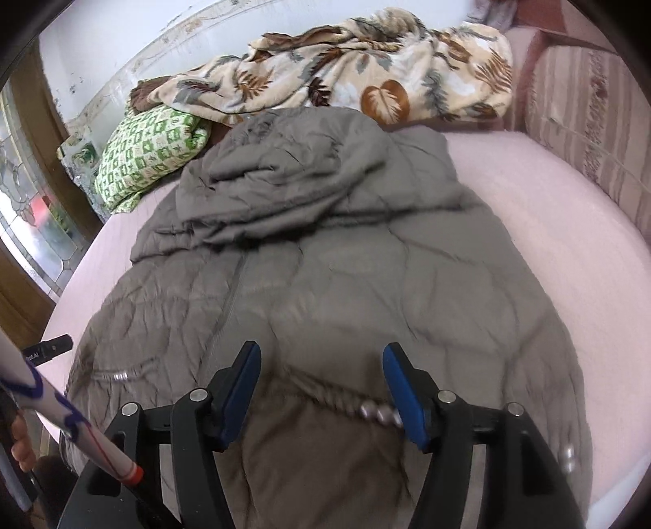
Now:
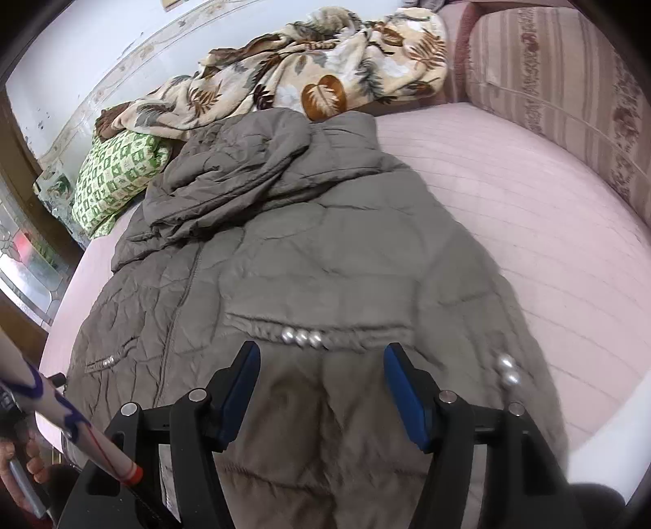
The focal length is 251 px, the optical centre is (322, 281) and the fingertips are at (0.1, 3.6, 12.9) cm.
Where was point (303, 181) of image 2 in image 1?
[377, 203]
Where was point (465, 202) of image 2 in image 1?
[536, 257]
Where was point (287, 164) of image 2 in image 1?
[360, 179]
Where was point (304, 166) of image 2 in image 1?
[381, 186]
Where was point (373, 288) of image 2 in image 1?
[466, 364]
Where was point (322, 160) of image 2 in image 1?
[402, 182]
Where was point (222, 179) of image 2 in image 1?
[281, 183]
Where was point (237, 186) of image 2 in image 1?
[300, 196]
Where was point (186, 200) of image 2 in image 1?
[234, 201]
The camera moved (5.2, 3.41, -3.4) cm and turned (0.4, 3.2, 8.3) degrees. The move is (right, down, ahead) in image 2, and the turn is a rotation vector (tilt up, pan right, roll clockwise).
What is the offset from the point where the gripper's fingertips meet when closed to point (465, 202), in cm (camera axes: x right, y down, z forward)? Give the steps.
In image 1: (536, 257)
Lens distortion: too large to triangulate
Depth ≈ 24.2 cm
Right of the camera ≈ 16.3 cm
Down from the camera ≈ -9.0 cm
From the fingertips = (right, down, depth) - fingertips = (16.3, -9.0, 24.2) - (0.1, 3.6, 12.9) = (16.2, -12.6, 11.3) cm
Between the fingers? no
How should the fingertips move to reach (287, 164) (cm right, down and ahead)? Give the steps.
In image 1: (360, 179)
Lens distortion: too large to triangulate
Depth ≈ 27.5 cm
Right of the camera ≈ -4.1 cm
Down from the camera ≈ -14.0 cm
From the fingertips = (right, down, depth) - fingertips = (-4.1, -14.0, 27.5) - (0.1, 3.6, 12.9) = (-4.2, -17.6, 14.6) cm
Between the fingers? no
